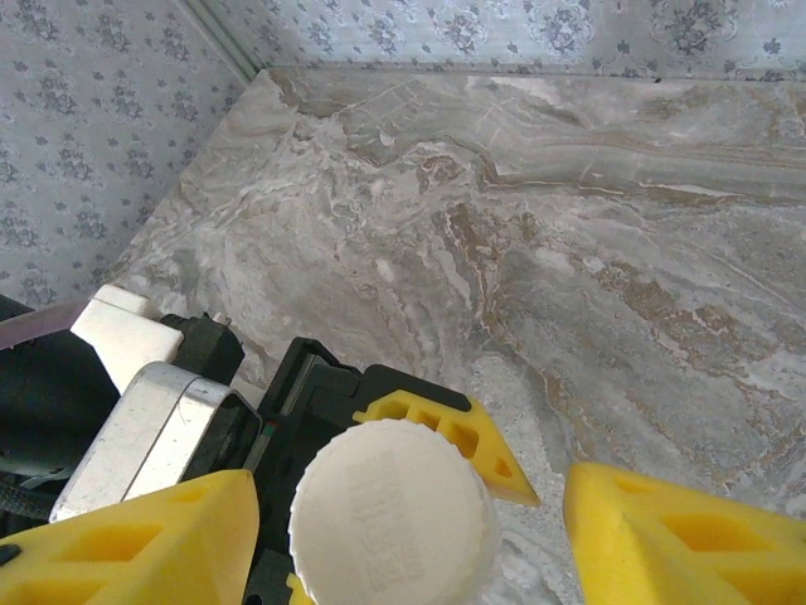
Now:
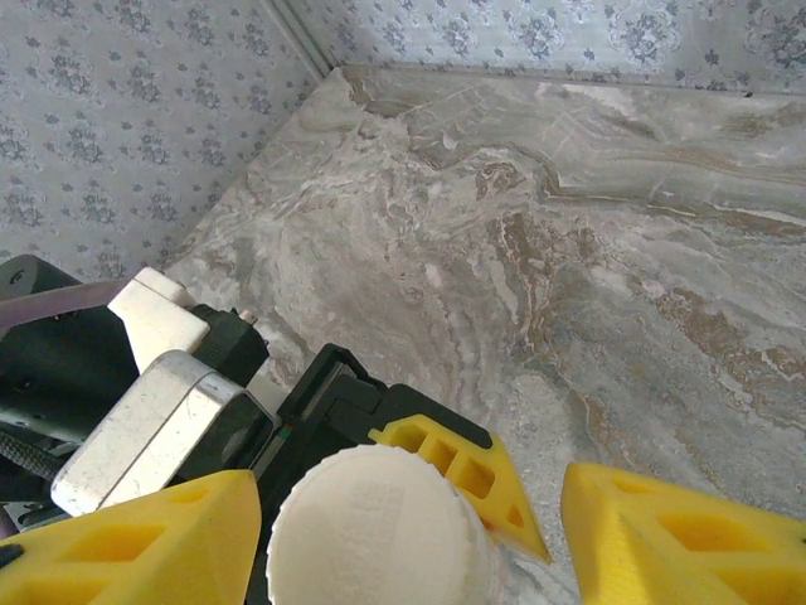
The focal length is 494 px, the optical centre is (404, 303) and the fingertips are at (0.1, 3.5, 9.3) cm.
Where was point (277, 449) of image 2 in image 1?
[264, 446]
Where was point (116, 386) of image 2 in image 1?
[88, 410]
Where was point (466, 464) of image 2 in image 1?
[450, 429]
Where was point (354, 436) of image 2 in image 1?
[339, 421]
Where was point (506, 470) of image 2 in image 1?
[488, 428]
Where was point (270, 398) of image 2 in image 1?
[252, 398]
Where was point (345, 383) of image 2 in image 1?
[320, 373]
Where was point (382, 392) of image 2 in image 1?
[358, 375]
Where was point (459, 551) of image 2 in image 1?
[473, 509]
